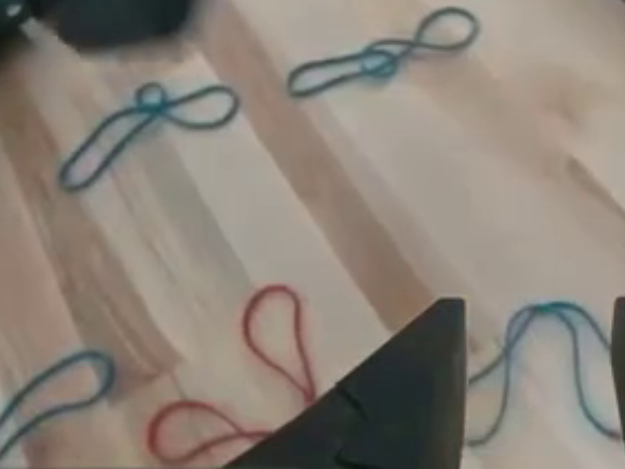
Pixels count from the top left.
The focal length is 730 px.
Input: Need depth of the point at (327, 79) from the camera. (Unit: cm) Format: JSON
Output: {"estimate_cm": 44.2}
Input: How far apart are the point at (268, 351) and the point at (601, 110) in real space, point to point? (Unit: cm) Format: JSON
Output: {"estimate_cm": 21.7}
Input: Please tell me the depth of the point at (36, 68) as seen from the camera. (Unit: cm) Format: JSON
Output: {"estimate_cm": 51.8}
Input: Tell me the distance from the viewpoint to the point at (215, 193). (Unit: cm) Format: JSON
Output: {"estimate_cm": 42.7}
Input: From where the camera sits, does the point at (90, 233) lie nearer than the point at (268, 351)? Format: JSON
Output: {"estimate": false}
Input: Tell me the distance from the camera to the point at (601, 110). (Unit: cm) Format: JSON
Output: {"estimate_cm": 37.5}
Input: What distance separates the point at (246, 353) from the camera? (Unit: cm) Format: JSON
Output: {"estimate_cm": 37.6}
